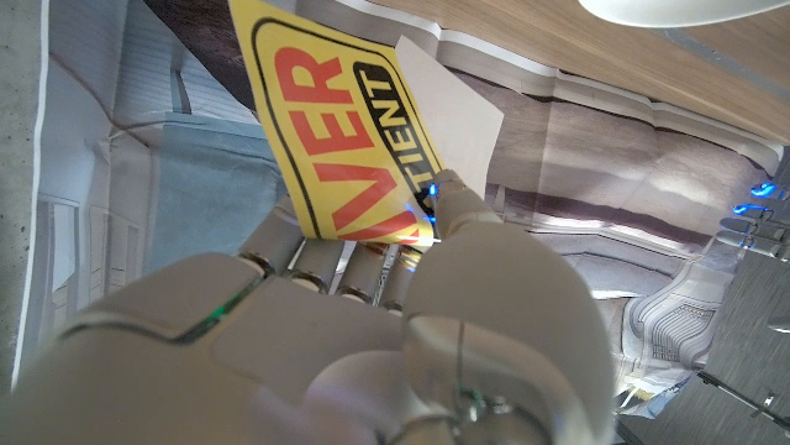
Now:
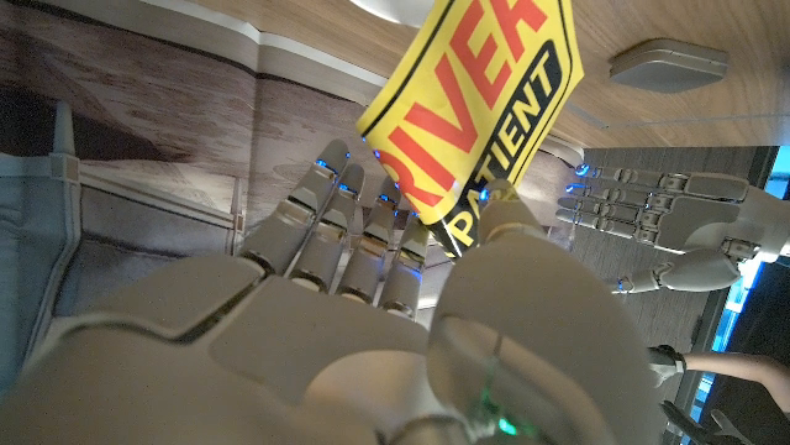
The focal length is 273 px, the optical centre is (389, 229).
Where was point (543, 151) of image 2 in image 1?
[723, 147]
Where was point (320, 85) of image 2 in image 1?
[483, 74]
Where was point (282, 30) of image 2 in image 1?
[462, 26]
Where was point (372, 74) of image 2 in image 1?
[534, 63]
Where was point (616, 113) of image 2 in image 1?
out of view
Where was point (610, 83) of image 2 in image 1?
out of view
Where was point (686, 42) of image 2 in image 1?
out of view
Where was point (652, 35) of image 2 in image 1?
out of view
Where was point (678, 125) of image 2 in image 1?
out of view
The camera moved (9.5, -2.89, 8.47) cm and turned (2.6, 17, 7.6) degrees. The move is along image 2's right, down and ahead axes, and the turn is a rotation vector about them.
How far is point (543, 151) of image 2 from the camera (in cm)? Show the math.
In image 1: (723, 147)
Lens distortion: small
Corrected for the turn = (723, 147) rotated by (-2.6, -17, -7.6) degrees = (560, 150)
Shift in x = 560 - 543 = 17 px
Pixels from centre = 560 - 389 = 171 px
Depth = (focal length × move right - pixels from centre × move ahead) / shift = (273 × 9.5 - 171 × 8.47) / 17 = (2593.5 - 1448.37) / 17 = 1145.13 / 17 = 67.4 cm
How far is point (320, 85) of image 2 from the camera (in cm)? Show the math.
In image 1: (483, 74)
Lens distortion: small, but non-square pixels can throw off triangulation
Depth by eye ≈ 43.9 cm
